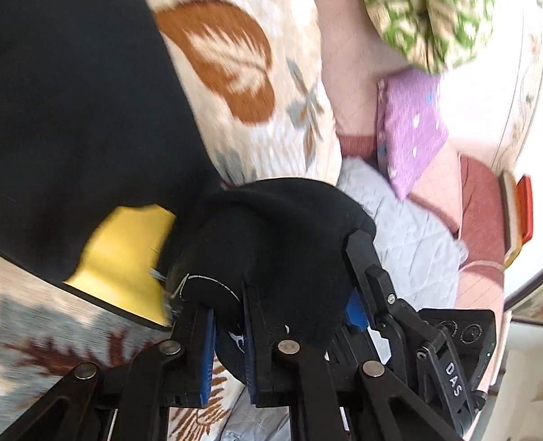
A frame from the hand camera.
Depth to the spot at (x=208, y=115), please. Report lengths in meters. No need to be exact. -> 0.19 m
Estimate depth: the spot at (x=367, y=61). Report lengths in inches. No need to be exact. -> 15 in
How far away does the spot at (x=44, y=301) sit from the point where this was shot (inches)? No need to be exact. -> 4 in
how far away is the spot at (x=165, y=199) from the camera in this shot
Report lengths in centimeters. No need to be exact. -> 16 cm
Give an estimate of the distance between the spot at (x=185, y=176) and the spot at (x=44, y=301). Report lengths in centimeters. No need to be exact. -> 11 cm
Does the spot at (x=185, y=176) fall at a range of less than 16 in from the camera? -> Yes
